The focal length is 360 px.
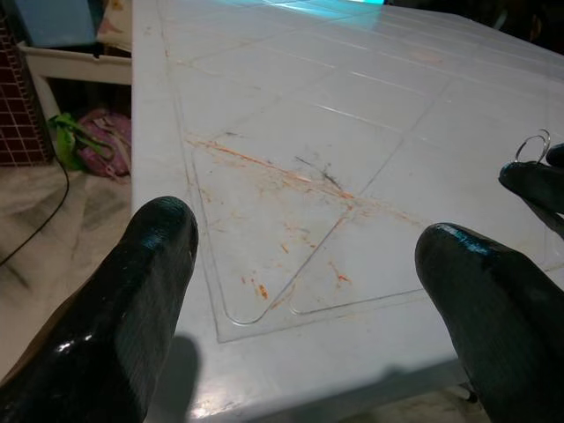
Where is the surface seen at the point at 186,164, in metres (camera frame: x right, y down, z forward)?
(-0.062, -0.029, 0.222)

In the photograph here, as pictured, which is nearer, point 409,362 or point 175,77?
point 409,362

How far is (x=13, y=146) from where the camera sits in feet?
3.606

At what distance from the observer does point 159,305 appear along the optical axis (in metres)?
0.074

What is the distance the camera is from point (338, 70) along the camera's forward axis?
397mm

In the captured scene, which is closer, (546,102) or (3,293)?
(546,102)

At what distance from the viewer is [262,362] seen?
5.35 inches

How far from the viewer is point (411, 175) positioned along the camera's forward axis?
0.250 metres

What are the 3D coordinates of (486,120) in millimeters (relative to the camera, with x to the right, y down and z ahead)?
(200, -90, 352)

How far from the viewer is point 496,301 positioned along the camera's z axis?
71 mm

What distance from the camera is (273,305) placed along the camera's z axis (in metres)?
0.155

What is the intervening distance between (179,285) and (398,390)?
0.115m

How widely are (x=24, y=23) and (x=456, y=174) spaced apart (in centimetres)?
118.2

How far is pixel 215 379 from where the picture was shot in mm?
129

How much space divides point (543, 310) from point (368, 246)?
128 millimetres

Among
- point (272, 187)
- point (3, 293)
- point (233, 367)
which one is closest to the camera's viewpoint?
point (233, 367)

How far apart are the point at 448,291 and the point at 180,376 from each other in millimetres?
96

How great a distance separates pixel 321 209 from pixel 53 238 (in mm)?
1013

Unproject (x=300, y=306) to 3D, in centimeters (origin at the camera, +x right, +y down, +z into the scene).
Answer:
(0.7, 4.2, 15.7)

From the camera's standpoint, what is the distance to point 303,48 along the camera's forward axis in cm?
44.0

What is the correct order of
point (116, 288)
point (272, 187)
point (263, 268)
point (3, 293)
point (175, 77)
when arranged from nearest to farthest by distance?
point (116, 288), point (263, 268), point (272, 187), point (175, 77), point (3, 293)

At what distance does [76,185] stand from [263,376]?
1.209 m

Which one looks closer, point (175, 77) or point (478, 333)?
point (478, 333)
